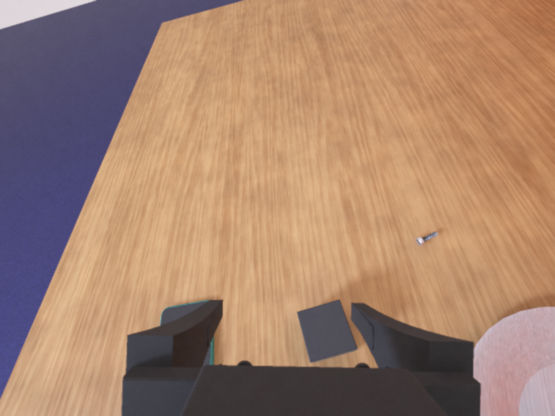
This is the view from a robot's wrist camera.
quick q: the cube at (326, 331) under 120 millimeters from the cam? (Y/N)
N.
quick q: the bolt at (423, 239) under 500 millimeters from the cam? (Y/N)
Y.
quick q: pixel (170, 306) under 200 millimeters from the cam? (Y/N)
N.
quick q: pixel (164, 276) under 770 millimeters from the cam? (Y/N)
Y.
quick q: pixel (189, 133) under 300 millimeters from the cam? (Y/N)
N.
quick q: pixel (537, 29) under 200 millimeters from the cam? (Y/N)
N.
